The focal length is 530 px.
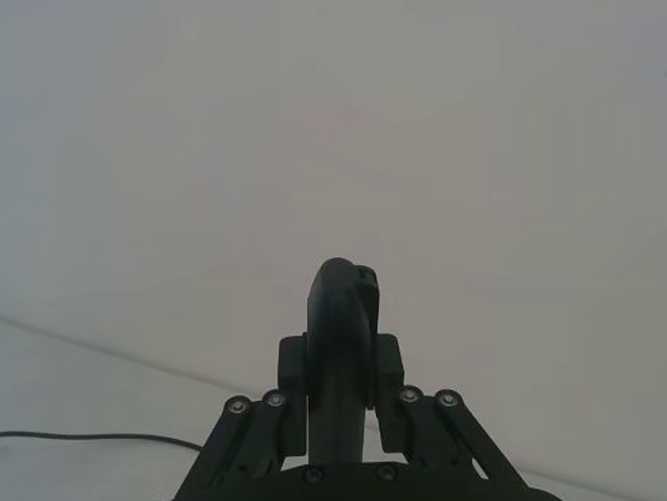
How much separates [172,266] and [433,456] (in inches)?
21.36

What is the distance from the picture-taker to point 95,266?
68.1 cm

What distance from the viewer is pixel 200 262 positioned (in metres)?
0.608

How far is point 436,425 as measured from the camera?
0.142 meters

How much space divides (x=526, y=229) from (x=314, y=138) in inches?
8.26

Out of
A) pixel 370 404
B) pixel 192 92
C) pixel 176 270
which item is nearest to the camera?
pixel 370 404

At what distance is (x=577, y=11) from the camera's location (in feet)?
1.301

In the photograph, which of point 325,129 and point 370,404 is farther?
point 325,129

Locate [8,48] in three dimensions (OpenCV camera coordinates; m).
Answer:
(-0.396, -0.247, 0.633)

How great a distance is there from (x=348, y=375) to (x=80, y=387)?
56.2cm

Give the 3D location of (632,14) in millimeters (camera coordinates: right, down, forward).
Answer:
(214, -169, 385)

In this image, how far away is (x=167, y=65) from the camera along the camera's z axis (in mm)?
551

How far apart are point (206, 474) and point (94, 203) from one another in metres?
0.601

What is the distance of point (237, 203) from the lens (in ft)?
1.855

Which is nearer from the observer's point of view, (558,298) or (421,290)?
(558,298)

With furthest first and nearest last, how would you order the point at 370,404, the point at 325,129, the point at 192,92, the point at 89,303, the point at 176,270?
the point at 89,303
the point at 176,270
the point at 192,92
the point at 325,129
the point at 370,404

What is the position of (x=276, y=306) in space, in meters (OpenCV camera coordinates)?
(-0.063, 0.062, 0.584)

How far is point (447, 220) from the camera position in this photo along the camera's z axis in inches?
18.94

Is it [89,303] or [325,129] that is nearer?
[325,129]

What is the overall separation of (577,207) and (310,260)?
9.96 inches

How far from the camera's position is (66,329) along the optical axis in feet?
2.431

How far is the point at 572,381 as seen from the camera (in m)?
0.479

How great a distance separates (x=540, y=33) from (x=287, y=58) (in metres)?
0.219
